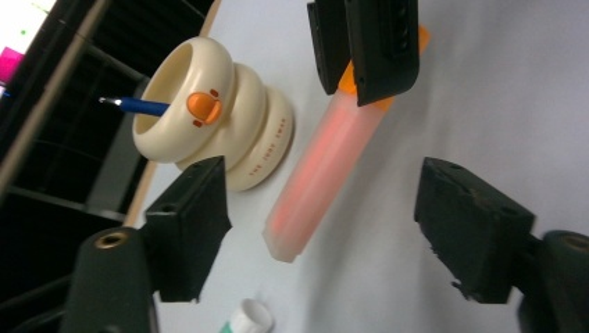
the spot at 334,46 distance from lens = 5.3 inches
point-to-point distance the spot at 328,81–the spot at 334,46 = 0.6 inches
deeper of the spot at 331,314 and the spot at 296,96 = the spot at 296,96
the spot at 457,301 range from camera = 5.4 inches
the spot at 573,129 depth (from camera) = 5.3 inches
